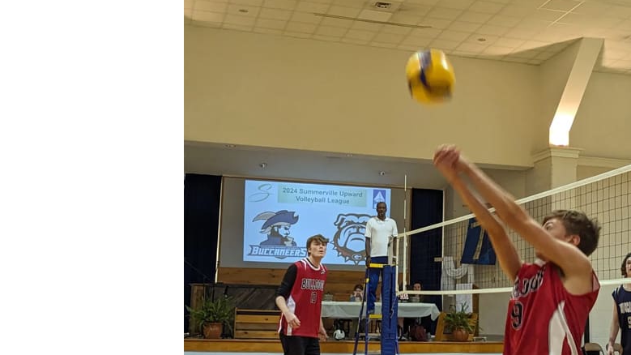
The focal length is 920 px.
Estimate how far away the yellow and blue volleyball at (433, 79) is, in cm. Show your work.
Edges: (430, 49), (430, 103)
Actual span ≈ 16.4 cm
Span in the image = 103 − 49 = 54 px
Depth = focal length × actual span ÷ span in the image = 920 × 16.4 ÷ 54 = 279.4 cm
